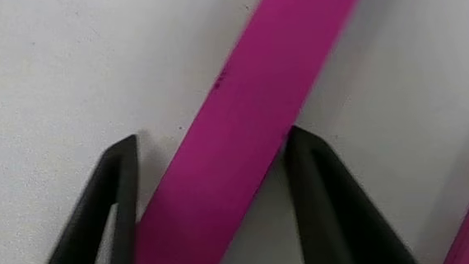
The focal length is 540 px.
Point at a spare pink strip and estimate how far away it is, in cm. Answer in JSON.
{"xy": [249, 118], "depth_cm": 11.6}
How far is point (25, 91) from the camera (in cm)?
13.4
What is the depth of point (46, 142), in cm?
13.2
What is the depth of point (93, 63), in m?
0.134
